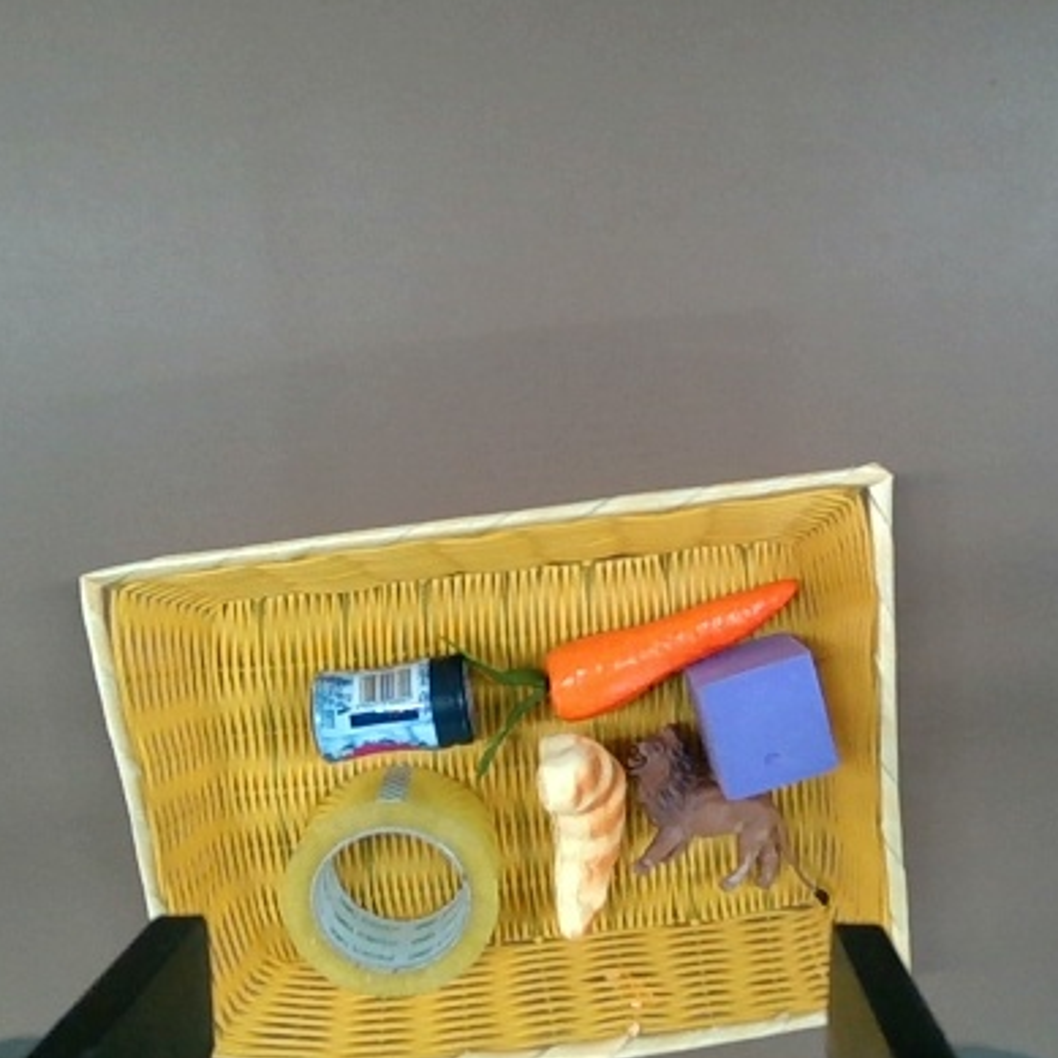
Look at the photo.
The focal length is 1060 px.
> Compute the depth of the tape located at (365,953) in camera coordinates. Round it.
56 cm, roughly.
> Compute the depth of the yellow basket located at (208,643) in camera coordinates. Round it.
56 cm, roughly.
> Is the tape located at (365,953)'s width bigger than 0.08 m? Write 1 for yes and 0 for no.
1
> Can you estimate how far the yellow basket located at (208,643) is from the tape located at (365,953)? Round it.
Around 19 cm, point to point.
